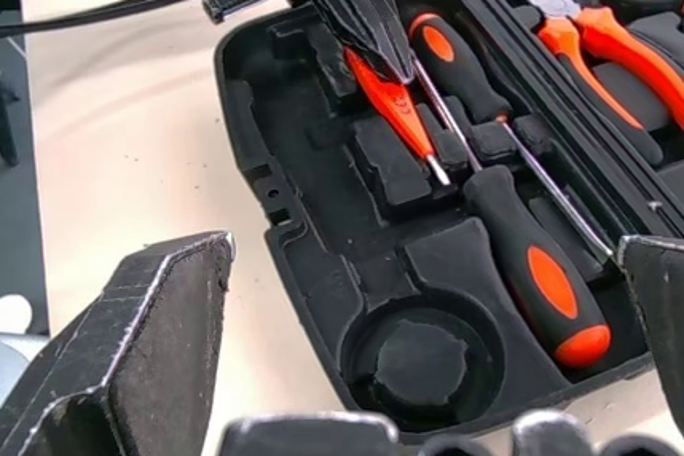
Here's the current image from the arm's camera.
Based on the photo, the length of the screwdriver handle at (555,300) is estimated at 9.0cm.
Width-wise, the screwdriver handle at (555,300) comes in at 2.5cm.
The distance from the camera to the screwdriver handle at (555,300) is 23.3cm.
